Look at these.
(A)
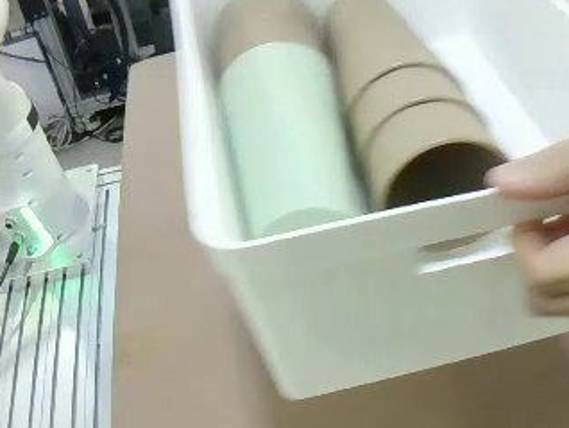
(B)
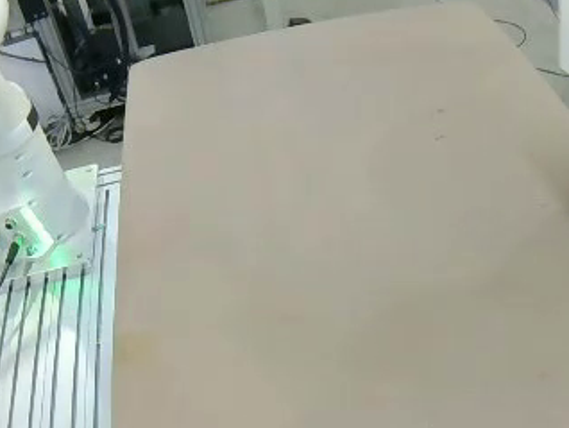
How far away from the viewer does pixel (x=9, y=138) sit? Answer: 83.3 centimetres
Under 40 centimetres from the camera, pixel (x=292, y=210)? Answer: no
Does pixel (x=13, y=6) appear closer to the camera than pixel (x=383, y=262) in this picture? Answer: no
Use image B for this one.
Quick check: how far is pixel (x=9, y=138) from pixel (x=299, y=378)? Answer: 54.1 centimetres
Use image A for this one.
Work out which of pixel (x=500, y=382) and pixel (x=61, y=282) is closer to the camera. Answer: pixel (x=500, y=382)
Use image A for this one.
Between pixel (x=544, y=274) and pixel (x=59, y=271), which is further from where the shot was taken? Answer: pixel (x=59, y=271)
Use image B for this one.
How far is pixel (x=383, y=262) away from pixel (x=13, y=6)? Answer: 225.9 centimetres
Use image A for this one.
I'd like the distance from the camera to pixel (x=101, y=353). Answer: 79.3 centimetres
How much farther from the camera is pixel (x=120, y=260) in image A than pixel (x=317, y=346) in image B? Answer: 12.9 centimetres
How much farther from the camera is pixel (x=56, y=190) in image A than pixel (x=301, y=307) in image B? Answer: 30.1 centimetres
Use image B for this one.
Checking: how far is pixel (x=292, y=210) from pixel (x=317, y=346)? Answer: 19.3 centimetres
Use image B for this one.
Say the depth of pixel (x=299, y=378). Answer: 57.0 centimetres
